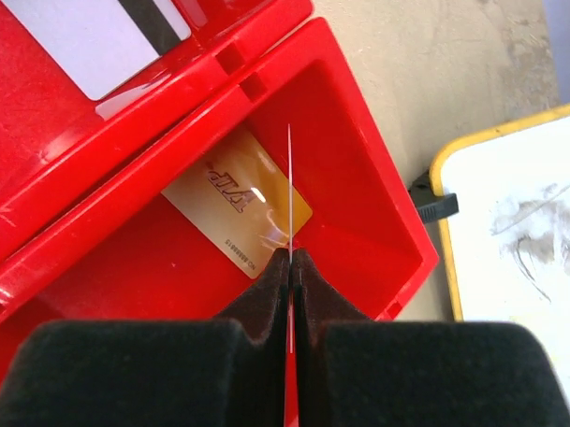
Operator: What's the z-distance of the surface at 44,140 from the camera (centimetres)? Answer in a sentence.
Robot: The surface at 44,140 has a depth from the camera of 14.8 cm.
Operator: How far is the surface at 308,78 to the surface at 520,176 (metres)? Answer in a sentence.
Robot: The vector from the surface at 308,78 to the surface at 520,176 has a length of 0.169 m.
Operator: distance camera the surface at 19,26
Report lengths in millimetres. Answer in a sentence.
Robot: In this image, the depth of the surface at 19,26 is roughly 137 mm.
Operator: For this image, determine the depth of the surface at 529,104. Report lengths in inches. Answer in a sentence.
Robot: The z-distance from the camera to the surface at 529,104 is 12.4 in.
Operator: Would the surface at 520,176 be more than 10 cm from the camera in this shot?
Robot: yes
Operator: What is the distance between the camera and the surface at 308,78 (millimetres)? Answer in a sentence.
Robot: In this image, the depth of the surface at 308,78 is roughly 126 mm.
